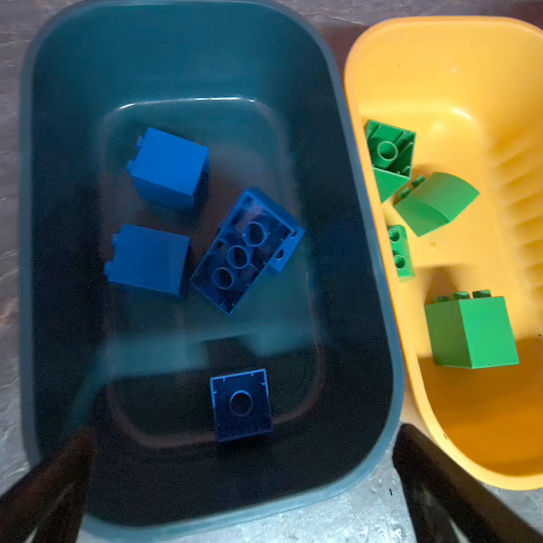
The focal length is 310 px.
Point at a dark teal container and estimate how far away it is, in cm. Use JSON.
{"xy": [216, 72], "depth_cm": 20.9}
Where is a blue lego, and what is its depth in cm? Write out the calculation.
Pixel: (240, 391)
Endpoints: (212, 409), (268, 402)
Apparent span = sqrt((268 - 212)^2 + (409 - 402)^2) = 56 px
Actual span: about 3.2 cm
Distance = focal length * actual span / apparent span = 310 * 3.2 / 56 = 17.7 cm
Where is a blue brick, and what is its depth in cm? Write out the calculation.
Pixel: (146, 264)
Endpoints: (114, 252), (184, 266)
Apparent span = sqrt((184 - 114)^2 + (266 - 252)^2) = 71 px
Actual span: about 3.9 cm
Distance = focal length * actual span / apparent span = 310 * 3.9 / 71 = 17.0 cm
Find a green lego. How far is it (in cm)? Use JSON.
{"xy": [469, 323], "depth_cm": 18.4}
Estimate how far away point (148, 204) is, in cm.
20.7
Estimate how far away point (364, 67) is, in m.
0.20
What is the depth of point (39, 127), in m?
0.15
